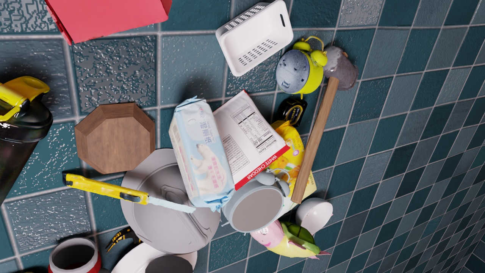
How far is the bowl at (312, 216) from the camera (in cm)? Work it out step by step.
Edge pixels: (323, 199), (303, 227)
Physical size across the view ≈ 9.6 cm
Apparent size = √((323 - 303)² + (227 - 199)²) = 34 px
Focal length ≈ 350 px
Depth = focal length × physical size / apparent size = 350 × 9.6 / 34 = 98.8 cm
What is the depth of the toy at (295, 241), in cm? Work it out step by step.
Edge pixels: (257, 230), (330, 254)
Physical size across the view ≈ 19.6 cm
Apparent size = √((330 - 257)² + (254 - 230)²) = 77 px
Depth = focal length × physical size / apparent size = 350 × 19.6 / 77 = 89.1 cm
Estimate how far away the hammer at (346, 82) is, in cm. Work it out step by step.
Edge pixels: (336, 46), (300, 202)
Physical size across the view ≈ 32.8 cm
Apparent size = √((336 - 300)² + (202 - 46)²) = 160 px
Depth = focal length × physical size / apparent size = 350 × 32.8 / 160 = 71.7 cm
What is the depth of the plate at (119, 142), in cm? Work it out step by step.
Edge pixels: (75, 137), (155, 137)
Physical size across the view ≈ 13.1 cm
Apparent size = 155 - 75 = 80 px
Depth = focal length × physical size / apparent size = 350 × 13.1 / 80 = 57.3 cm
